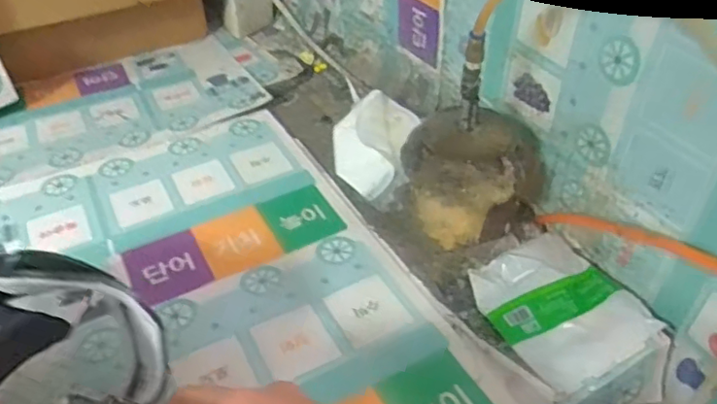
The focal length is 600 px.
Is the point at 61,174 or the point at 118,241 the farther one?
the point at 61,174

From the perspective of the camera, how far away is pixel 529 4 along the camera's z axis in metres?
0.547

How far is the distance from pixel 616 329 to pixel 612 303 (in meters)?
0.030

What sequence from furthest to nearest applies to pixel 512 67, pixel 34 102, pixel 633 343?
pixel 34 102, pixel 512 67, pixel 633 343

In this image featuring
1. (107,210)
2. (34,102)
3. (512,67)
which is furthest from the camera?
(34,102)

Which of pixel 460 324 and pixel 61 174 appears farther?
pixel 61 174

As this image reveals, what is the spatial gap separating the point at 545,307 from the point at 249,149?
0.398m

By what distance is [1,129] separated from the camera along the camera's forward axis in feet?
2.625

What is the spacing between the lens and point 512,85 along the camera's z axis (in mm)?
607

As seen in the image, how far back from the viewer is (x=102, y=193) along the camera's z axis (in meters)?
0.685

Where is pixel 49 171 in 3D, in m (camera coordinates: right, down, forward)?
(-0.374, -0.037, 0.723)

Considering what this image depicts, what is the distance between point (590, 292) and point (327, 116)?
1.373 feet

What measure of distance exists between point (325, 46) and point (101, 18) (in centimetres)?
33.2

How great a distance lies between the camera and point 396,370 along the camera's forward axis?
48.9 centimetres

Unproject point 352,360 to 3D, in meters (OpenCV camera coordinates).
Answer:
(-0.005, 0.132, 0.496)

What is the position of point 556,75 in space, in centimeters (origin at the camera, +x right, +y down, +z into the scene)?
(18.1, -11.6, 54.6)

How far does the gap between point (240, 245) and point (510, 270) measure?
0.268 meters

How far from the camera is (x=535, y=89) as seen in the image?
1.890 feet

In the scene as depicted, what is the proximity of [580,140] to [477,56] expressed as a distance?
136 mm

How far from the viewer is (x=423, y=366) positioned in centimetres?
49.0

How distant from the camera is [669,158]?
470 mm

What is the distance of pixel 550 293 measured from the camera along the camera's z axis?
0.540 m

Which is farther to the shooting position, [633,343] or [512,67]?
[512,67]
